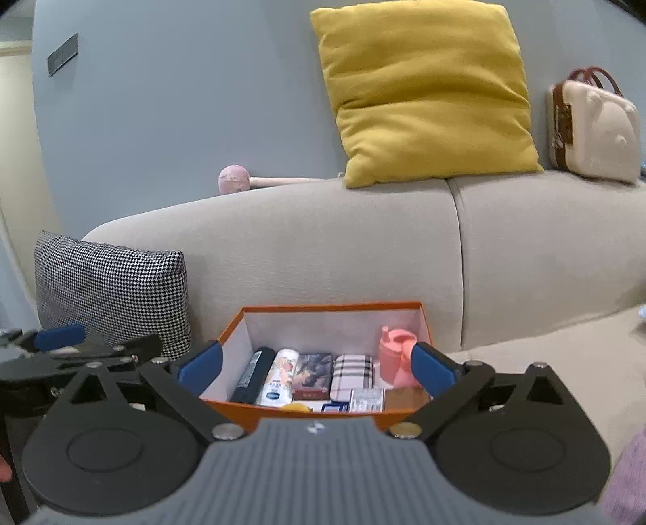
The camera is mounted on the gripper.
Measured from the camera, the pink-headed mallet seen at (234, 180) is 0.62 metres away.
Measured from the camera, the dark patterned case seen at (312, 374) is 0.45 metres away.
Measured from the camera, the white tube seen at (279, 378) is 0.45 metres away.
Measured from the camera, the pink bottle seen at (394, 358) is 0.41 metres away.
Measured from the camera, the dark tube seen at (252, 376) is 0.45 metres away.
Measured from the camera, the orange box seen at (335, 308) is 0.46 metres away.
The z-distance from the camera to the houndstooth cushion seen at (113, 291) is 0.44 metres.
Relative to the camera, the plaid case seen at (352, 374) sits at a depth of 0.44 metres.
